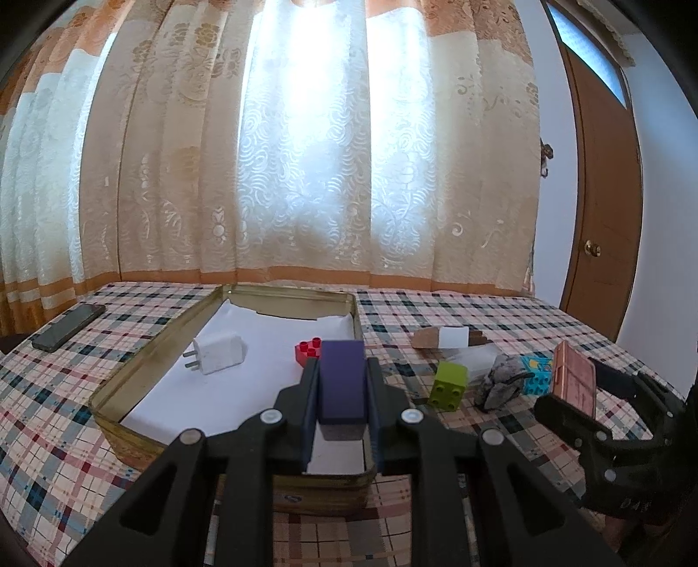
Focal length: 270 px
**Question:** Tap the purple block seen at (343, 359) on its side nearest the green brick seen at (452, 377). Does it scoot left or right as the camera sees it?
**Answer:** Left

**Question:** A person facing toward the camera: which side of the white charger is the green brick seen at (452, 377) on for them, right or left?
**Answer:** Left

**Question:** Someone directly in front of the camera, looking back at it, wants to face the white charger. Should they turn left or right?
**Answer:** Right

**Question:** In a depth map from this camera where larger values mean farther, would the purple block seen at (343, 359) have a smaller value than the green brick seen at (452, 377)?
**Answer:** Yes

